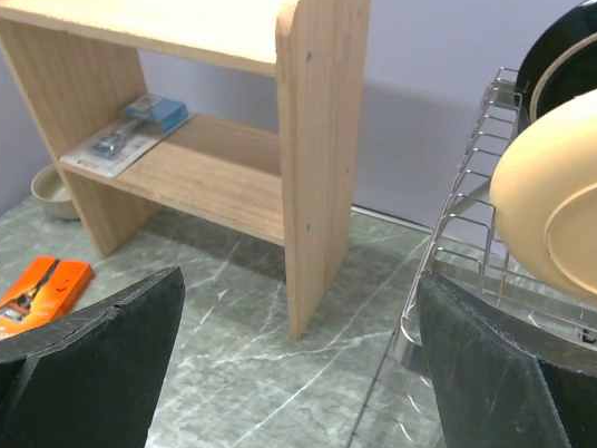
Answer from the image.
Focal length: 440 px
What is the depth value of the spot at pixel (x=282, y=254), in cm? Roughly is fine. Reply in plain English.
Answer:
In camera coordinates, the spot at pixel (x=282, y=254) has a depth of 79 cm.
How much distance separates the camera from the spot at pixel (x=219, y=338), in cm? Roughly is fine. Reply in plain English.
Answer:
The range from the camera to the spot at pixel (x=219, y=338) is 67 cm.
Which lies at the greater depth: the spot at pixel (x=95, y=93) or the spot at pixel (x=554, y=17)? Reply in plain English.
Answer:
Checking the spot at pixel (x=95, y=93) against the spot at pixel (x=554, y=17), the farther from the camera turns out to be the spot at pixel (x=95, y=93).
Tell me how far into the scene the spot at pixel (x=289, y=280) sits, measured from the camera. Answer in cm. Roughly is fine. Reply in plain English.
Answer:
The depth at the spot at pixel (x=289, y=280) is 57 cm.
